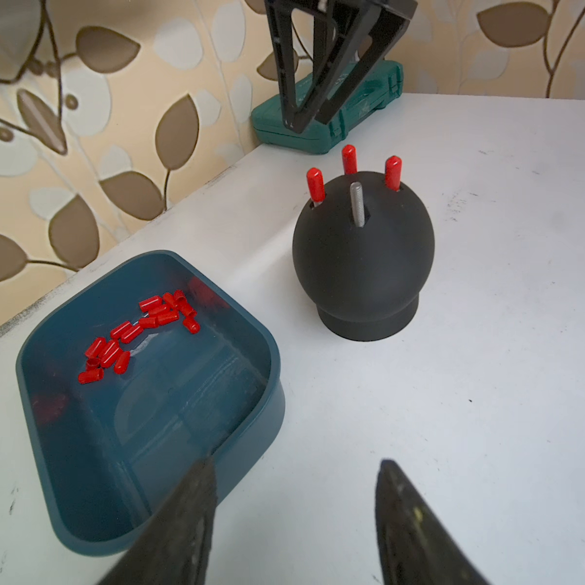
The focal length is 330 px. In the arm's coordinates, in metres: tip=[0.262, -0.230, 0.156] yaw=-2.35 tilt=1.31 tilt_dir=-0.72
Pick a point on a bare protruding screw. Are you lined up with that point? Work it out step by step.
Bare protruding screw: pixel (356, 185)
Going straight down, the gripper lands at: (351, 574)
Error right in the image ≈ 0.041 m
Error up in the image ≈ 0.170 m
Image right, in the arm's axes = (cos(yaw), sin(yaw)) = (cos(-2.35), sin(-2.35)) = (-0.703, -0.711)
Image up, in the arm's axes = (-sin(yaw), cos(yaw)) = (0.711, -0.703)
Move = error right · image right + error up · image up = 0.041 · (-0.703, -0.711) + 0.170 · (0.711, -0.703) = (0.092, -0.149) m
Target = tip + move = (0.262, -0.230) + (0.092, -0.149) = (0.354, -0.379) m
Length of the move = √(0.092² + (-0.149)²) = 0.175 m
Lined up (within 0.02 m)? 0.175 ≥ 0.02, so no
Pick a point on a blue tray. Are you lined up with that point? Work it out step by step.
Blue tray: pixel (118, 433)
Going straight down, the gripper lands at: (351, 574)
Error right in the image ≈ -0.195 m
Error up in the image ≈ 0.099 m
Image right, in the arm's axes = (cos(yaw), sin(yaw)) = (cos(-2.35), sin(-2.35)) = (-0.703, -0.711)
Image up, in the arm's axes = (-sin(yaw), cos(yaw)) = (0.711, -0.703)
Move = error right · image right + error up · image up = -0.195 · (-0.703, -0.711) + 0.099 · (0.711, -0.703) = (0.207, 0.069) m
Target = tip + move = (0.262, -0.230) + (0.207, 0.069) = (0.469, -0.161) m
Length of the move = √(0.207² + 0.069²) = 0.218 m
Lined up (within 0.02 m)? 0.218 ≥ 0.02, so no
